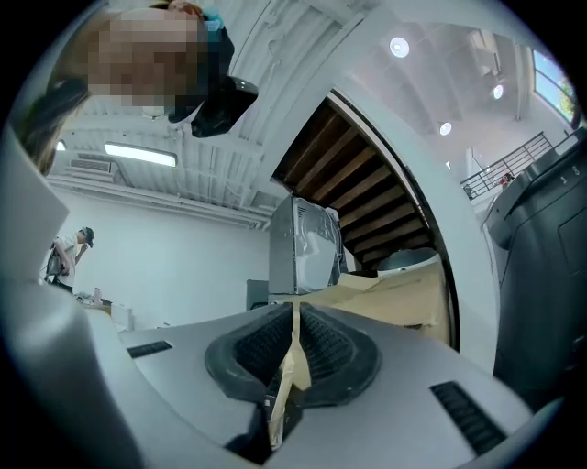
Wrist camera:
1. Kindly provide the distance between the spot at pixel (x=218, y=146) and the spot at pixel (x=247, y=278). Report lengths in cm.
221.9 cm.
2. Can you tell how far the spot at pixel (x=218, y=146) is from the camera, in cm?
138.9 cm.
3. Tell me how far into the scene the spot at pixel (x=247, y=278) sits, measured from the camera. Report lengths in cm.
252.4 cm.
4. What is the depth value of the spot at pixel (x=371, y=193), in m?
1.597 m.
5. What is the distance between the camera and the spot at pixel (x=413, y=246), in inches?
65.7 in.
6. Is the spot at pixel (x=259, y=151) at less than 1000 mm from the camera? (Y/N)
N.
